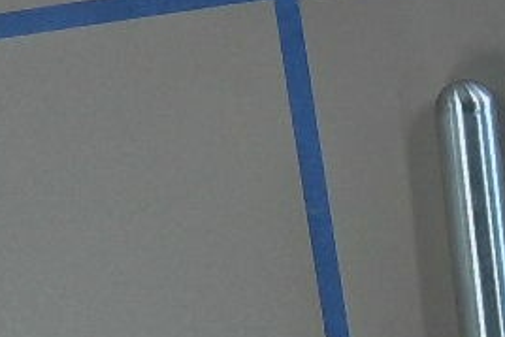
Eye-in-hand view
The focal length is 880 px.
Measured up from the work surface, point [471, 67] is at 0.0 centimetres.
